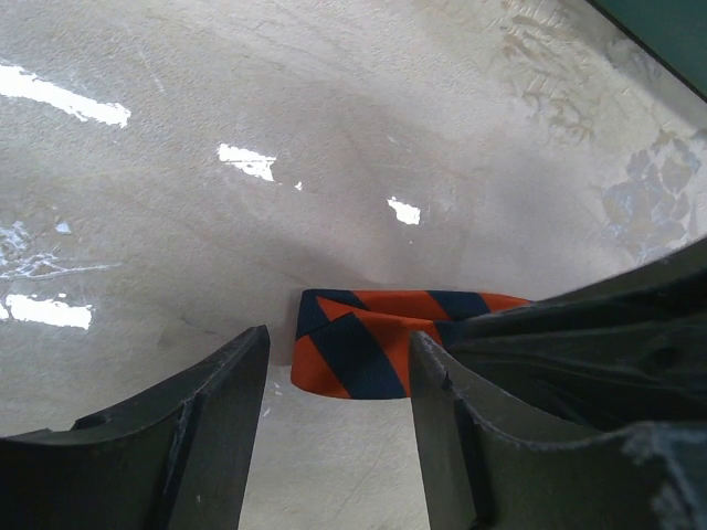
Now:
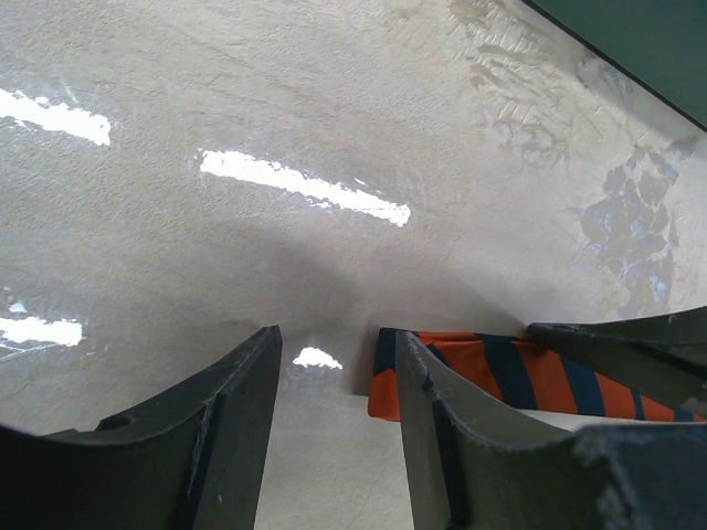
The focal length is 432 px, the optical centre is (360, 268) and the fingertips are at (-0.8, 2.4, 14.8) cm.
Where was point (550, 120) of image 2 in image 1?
[578, 97]
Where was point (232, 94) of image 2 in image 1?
[275, 41]
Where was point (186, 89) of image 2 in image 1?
[232, 32]
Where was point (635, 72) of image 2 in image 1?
[664, 56]
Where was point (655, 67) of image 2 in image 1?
[685, 50]
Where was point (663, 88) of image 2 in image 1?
[690, 75]
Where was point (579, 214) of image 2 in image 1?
[601, 193]
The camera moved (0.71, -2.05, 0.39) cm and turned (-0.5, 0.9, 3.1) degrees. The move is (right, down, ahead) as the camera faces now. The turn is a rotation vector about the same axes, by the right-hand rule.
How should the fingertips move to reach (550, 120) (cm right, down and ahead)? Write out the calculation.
Same point in image 1: (578, 97)
Lens distortion: small
Corrected for the turn = (578, 97) rotated by (0.5, -0.9, -3.1) degrees = (561, 83)
Parallax in y = 83 − 120 = -37 px
Pixels from centre = 83 − 268 = -185 px
Depth = (focal length × move down − pixels from centre × move ahead) ÷ parallax = (432 × (-2.05) − (-185) × 0.39) ÷ (-37) = (-885.6 − (-72.15)) ÷ (-37) = -813.45 ÷ (-37) = 22.0 cm
Right of the camera = (x − centre x) × depth ÷ focal length = (550 − 360) × 22.0 ÷ 432 = 9.7 cm
Down from the camera = (y − centre y) × depth ÷ focal length = (120 − 268) × 22.0 ÷ 432 = -7.5 cm
Offset = (right, down, depth) − fingertips = (9.7, -7.5, 22.0) − (-0.8, 2.4, 14.8) = (10.5, -9.9, 7.2) cm
Between the fingers? no
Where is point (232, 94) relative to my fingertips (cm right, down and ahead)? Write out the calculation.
Same point in image 1: (275, 41)
Lens distortion: small
Corrected for the turn = (275, 41) rotated by (0.5, -0.9, -3.1) degrees = (255, 41)
Parallax in y = 41 − 94 = -53 px
Pixels from centre = 41 − 268 = -227 px
Depth = (focal length × move down − pixels from centre × move ahead) ÷ parallax = (432 × (-2.05) − (-227) × 0.39) ÷ (-53) = (-885.6 − (-88.53)) ÷ (-53) = -797.07 ÷ (-53) = 15.0 cm
Right of the camera = (x − centre x) × depth ÷ focal length = (232 − 360) × 15.0 ÷ 432 = -4.4 cm
Down from the camera = (y − centre y) × depth ÷ focal length = (94 − 268) × 15.0 ÷ 432 = -6.0 cm
Offset = (right, down, depth) − fingertips = (-4.4, -6.0, 15.0) − (-0.8, 2.4, 14.8) = (-3.6, -8.4, 0.2) cm
Between the fingers? no
